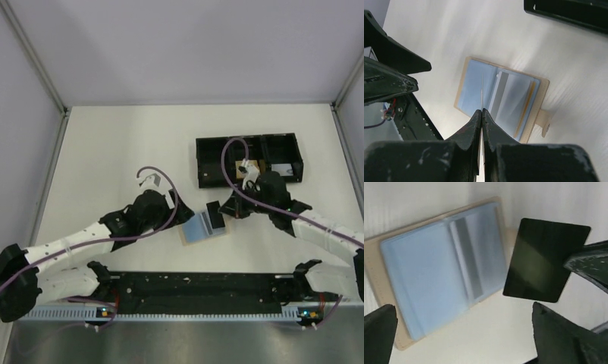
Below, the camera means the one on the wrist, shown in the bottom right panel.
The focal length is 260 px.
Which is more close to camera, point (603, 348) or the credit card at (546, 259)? point (603, 348)
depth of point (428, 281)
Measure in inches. 8.9 in
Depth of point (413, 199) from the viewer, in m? 0.211 m
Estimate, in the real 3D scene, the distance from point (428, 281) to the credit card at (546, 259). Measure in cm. 10.4 cm
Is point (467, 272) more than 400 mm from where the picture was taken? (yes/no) no
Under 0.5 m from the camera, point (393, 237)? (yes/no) yes
